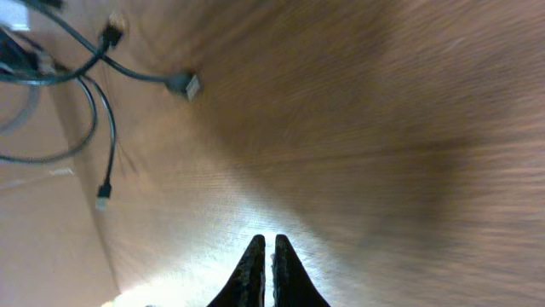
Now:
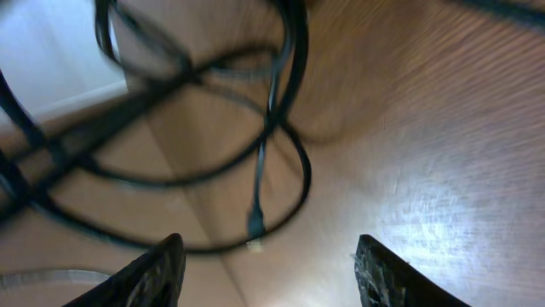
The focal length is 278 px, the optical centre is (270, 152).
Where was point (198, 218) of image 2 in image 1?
[84, 188]
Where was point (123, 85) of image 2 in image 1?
[23, 24]
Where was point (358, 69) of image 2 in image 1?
[202, 147]
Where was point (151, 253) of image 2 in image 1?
on the gripper
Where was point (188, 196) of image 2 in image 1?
[77, 164]
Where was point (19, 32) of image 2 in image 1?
out of view
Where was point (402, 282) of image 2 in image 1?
on the gripper
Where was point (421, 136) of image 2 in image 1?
[225, 202]
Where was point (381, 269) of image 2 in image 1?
on the gripper
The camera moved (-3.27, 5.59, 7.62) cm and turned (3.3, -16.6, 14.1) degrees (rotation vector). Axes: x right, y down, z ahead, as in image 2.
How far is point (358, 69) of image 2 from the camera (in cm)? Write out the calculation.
Same point in image 1: (202, 147)
Lens distortion: small
Corrected for the turn = (202, 147) rotated by (-3.3, 16.6, -14.1) degrees = (286, 169)
Disparity in y = 169 - 69 = 100 px
Pixels from centre = 169 - 152 = 17 px
Depth = (focal length * move down - pixels from centre * move ahead) / disparity = (278 * 5.59 - 17 * 7.62) / 100 = (1554.02 - 129.54) / 100 = 1424.48 / 100 = 14.2 cm
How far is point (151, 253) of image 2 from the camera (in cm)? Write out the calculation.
Same point in image 1: it moves with the camera, so can't triangulate
Depth ~ 7.6 cm
